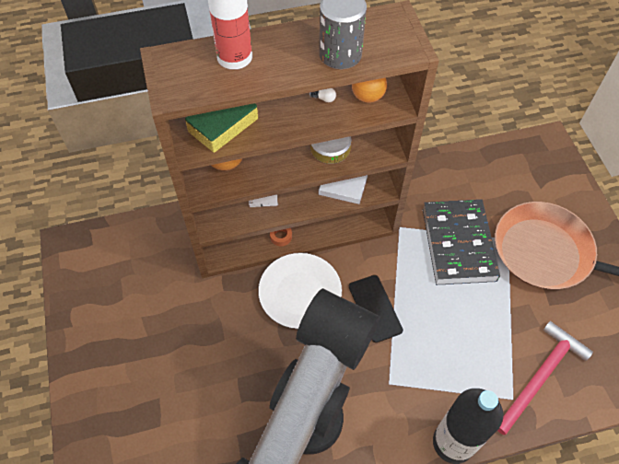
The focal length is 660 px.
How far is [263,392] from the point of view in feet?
4.696

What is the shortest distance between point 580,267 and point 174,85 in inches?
41.32

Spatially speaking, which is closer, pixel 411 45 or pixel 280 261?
pixel 411 45

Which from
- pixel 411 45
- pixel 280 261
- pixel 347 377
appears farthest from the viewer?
pixel 280 261

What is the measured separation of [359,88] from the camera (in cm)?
122.8

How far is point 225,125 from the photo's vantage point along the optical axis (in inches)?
46.89

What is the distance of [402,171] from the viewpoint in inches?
56.02

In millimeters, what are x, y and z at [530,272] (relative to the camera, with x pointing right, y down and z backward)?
(529, 96, -1579)

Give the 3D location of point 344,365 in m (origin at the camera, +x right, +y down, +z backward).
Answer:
(0.064, 0.239, -1.184)

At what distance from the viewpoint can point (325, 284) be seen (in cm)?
155.6

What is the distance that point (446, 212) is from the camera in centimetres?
163.2

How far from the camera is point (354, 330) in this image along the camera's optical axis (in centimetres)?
114.8

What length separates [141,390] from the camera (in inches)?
56.40

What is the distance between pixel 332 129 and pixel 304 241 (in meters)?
0.431

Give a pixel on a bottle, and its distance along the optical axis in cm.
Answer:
(468, 425), 115.4 cm

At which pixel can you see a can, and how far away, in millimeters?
(342, 32), 1045 millimeters

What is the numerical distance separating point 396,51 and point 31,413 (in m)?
1.699

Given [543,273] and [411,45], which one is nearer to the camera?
[411,45]

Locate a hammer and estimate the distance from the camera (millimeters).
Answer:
[543,373], 1429 millimeters

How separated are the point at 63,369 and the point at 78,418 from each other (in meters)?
0.120

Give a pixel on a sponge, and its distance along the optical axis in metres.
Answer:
[221, 124], 1.192 metres
